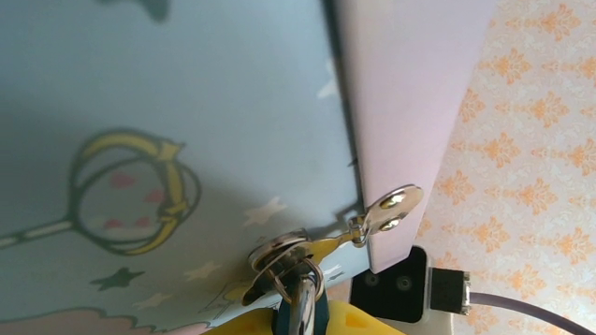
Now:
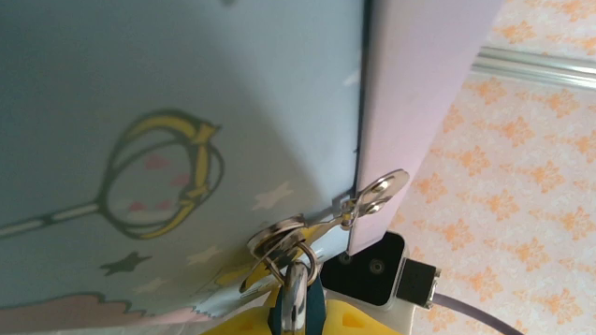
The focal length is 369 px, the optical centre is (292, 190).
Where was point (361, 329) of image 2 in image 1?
on the gripper
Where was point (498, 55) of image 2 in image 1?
out of view
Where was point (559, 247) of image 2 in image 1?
out of view
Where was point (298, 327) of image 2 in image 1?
moved
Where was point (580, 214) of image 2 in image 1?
out of view
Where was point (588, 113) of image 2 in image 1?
out of view
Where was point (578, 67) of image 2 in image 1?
out of view
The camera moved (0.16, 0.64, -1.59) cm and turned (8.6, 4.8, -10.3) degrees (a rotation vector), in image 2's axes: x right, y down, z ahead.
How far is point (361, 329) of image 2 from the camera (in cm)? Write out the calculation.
In image 1: it moves with the camera, so can't triangulate
Estimated depth ≈ 7.7 cm
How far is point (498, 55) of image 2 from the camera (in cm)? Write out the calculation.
In image 1: out of view, so can't triangulate
Estimated depth ≈ 68.2 cm
